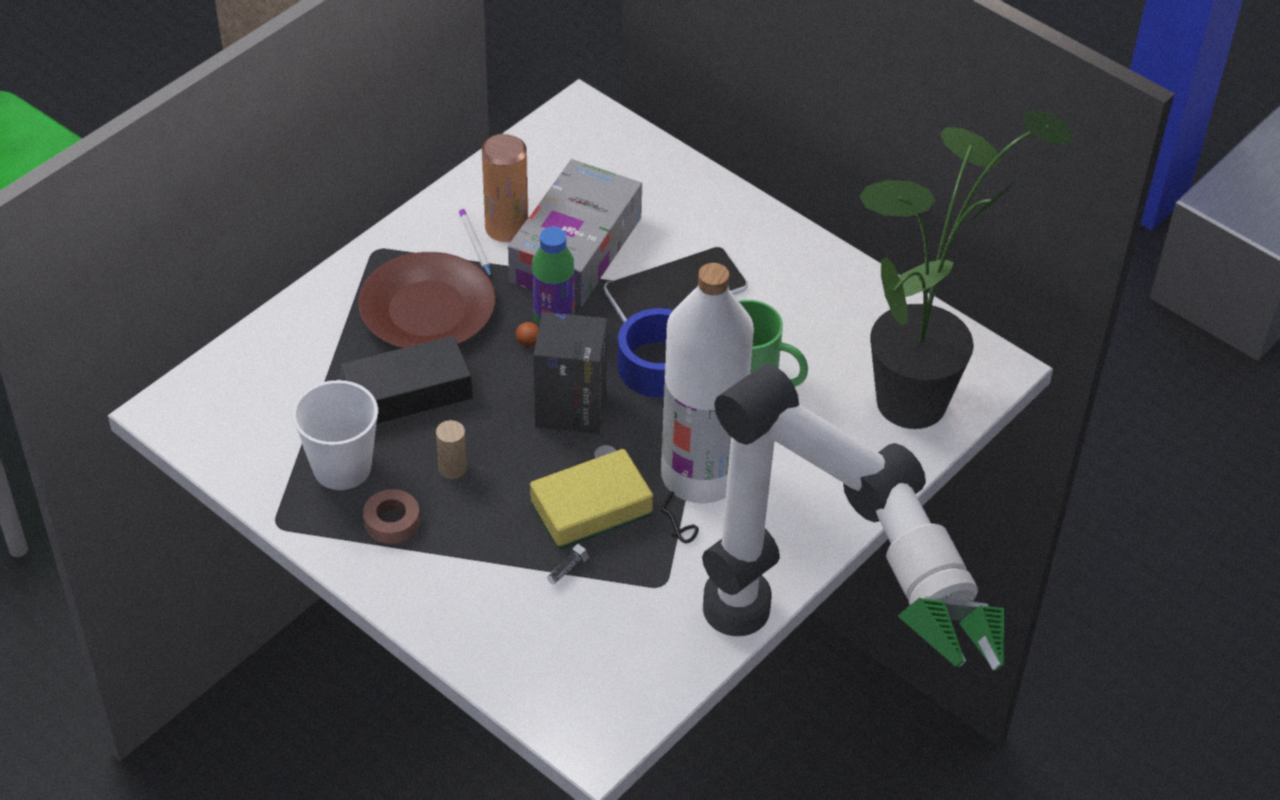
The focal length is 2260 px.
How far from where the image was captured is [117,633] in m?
3.09

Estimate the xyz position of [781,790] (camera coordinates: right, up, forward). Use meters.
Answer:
(0.204, -0.563, 3.257)

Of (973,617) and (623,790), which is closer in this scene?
(973,617)

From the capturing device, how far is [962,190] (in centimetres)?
267.0

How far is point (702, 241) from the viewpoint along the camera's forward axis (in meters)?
2.71

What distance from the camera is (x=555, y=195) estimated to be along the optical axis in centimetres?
267.5

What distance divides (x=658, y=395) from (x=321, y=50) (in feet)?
2.06

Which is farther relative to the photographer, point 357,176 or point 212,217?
point 357,176

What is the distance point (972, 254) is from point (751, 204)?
0.27 meters

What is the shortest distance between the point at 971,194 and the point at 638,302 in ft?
1.56

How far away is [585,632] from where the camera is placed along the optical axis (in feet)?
7.66

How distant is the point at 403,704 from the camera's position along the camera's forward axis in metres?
3.34

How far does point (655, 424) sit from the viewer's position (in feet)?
8.28

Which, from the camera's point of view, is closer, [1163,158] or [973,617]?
[973,617]

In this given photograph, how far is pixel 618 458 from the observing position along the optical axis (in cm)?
244.3

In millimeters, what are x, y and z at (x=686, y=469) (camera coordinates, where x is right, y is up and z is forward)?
(50, -74, 2413)

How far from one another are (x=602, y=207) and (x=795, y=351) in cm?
32.6
